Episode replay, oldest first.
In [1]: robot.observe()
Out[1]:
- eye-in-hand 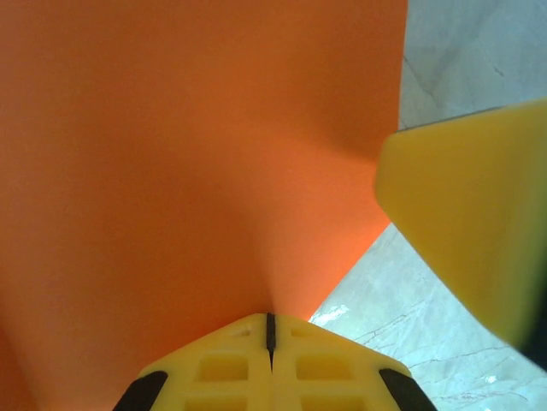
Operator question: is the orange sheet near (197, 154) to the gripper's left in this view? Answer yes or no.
yes
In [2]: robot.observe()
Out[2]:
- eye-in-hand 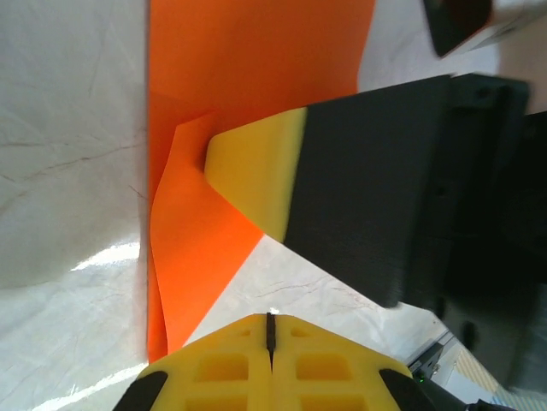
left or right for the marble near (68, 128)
I'm going with left.
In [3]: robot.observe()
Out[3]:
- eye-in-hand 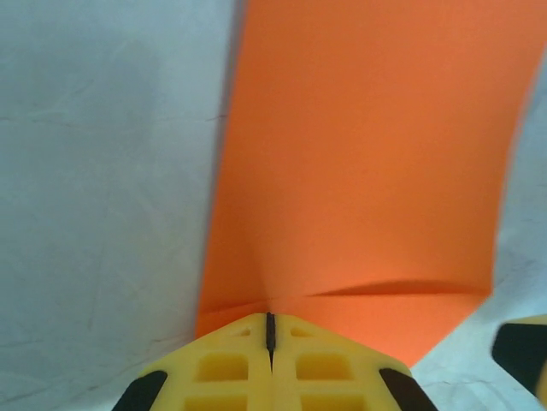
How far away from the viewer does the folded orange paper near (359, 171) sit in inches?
It's about 4 inches away.
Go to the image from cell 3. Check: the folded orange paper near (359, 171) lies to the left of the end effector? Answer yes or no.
no
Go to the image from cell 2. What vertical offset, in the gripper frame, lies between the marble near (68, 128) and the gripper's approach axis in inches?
About 2 inches up.
